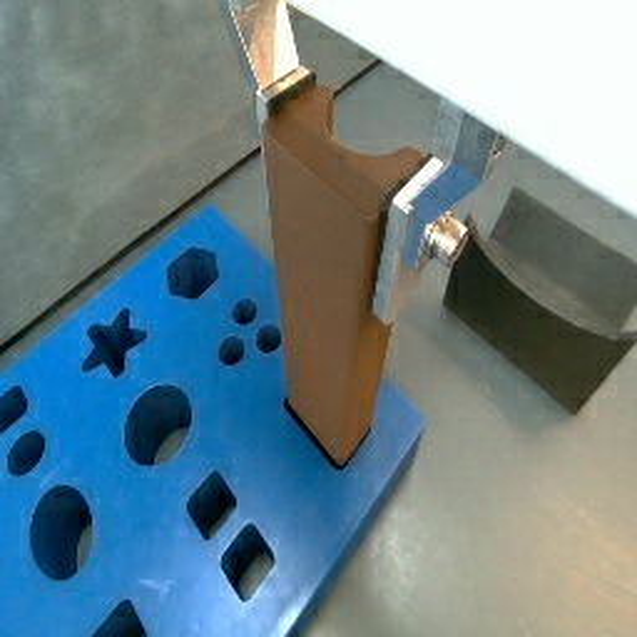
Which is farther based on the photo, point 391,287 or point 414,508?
point 414,508

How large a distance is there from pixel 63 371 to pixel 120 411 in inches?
2.10

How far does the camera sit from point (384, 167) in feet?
0.40

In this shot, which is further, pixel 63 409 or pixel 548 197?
pixel 548 197

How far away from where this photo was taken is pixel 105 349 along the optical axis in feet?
0.96

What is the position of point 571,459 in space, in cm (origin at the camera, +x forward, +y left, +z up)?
(27.3, -18.4, -7.3)

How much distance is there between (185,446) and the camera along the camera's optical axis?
0.24 metres

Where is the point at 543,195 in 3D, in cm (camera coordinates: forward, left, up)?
(40.2, -24.2, 9.8)

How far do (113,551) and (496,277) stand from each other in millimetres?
281

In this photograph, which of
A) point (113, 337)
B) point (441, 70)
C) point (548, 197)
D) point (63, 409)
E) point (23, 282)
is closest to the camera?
point (441, 70)

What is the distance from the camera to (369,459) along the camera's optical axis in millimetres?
229

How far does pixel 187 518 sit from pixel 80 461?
0.250ft

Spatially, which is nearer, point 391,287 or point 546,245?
point 391,287

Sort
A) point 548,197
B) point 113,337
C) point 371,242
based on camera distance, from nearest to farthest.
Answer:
point 371,242, point 113,337, point 548,197

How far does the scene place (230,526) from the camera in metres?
0.21

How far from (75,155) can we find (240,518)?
302 millimetres

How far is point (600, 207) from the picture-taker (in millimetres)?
390

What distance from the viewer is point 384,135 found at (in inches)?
18.02

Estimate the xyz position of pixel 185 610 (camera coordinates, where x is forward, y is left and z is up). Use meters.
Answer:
(0.196, 0.064, -0.111)

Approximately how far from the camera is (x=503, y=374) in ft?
1.01

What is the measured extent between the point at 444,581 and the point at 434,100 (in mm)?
417

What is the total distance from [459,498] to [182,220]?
32.1cm

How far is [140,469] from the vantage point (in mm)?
232
